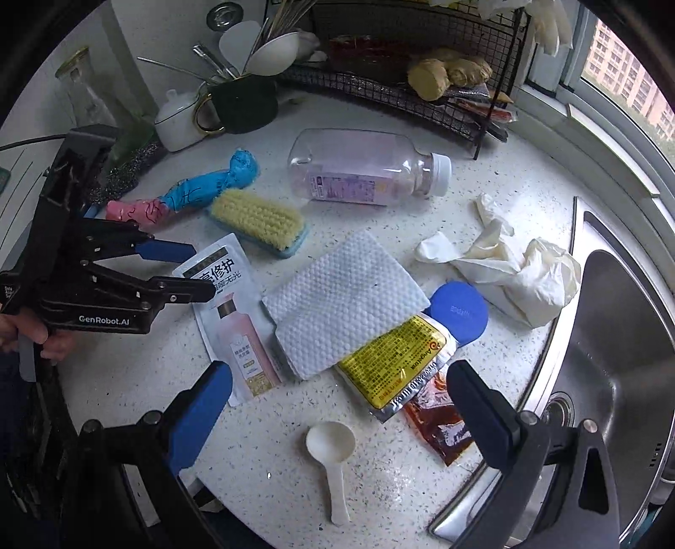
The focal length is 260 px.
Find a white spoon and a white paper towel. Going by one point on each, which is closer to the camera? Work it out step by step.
White spoon: pixel (331, 441), depth: about 13.8 cm
White paper towel: pixel (355, 294), depth: about 17.2 cm
Depths: 13.8 < 17.2
Closer to the camera: white spoon
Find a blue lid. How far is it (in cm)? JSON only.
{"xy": [458, 305], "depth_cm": 15.4}
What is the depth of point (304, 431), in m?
0.145
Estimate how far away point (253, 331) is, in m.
0.175
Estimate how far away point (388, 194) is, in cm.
19.6
